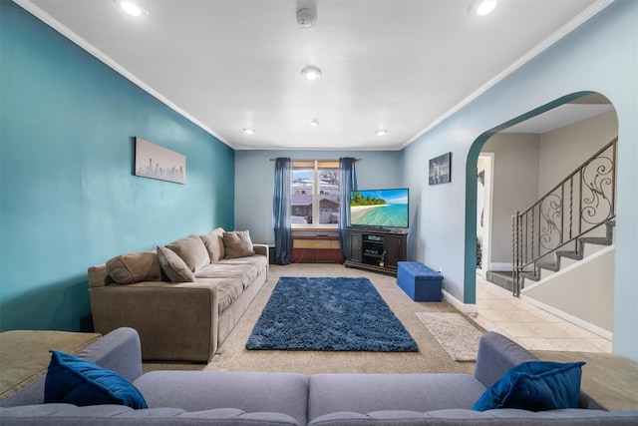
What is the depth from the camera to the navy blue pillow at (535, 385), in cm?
74.8
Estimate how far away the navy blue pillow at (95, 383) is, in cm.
74.1
